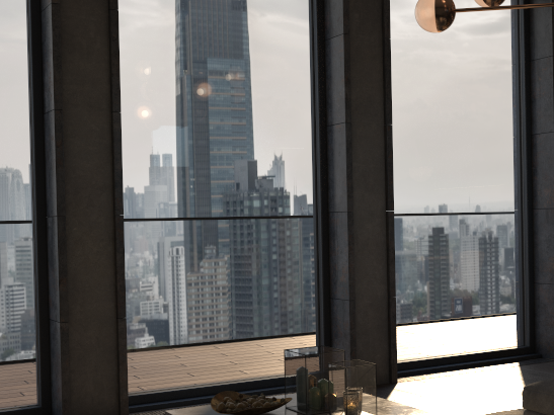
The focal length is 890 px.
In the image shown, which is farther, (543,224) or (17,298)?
(543,224)

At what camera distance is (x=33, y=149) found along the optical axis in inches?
212

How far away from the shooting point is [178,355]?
18.9ft

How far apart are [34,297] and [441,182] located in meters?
3.08

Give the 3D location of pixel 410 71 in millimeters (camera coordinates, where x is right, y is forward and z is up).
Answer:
(997, 6638, 1014)

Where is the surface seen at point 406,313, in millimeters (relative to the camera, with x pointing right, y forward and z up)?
(963, 6574, -787)

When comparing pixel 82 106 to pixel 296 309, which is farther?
pixel 296 309

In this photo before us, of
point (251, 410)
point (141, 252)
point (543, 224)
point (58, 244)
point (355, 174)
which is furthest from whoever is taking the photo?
point (543, 224)

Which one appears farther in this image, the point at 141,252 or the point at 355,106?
the point at 355,106

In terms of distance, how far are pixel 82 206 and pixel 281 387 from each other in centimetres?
182

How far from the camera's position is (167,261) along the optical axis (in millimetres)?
5757

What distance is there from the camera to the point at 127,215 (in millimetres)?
5648

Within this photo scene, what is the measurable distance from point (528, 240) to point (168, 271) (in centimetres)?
302

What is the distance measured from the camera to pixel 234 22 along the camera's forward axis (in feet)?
19.7

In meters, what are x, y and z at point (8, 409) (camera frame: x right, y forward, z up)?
(-1.55, 5.30, -1.17)

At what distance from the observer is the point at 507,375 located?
20.7 ft

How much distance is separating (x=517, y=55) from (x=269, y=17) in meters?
2.21

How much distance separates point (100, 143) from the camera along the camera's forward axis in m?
5.31

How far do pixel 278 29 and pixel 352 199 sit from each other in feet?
4.16

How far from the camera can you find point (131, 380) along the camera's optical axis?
5.63 metres

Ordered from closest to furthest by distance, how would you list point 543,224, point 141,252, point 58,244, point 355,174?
point 58,244 < point 141,252 < point 355,174 < point 543,224

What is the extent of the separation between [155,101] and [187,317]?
1388 mm

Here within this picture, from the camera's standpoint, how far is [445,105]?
678 centimetres
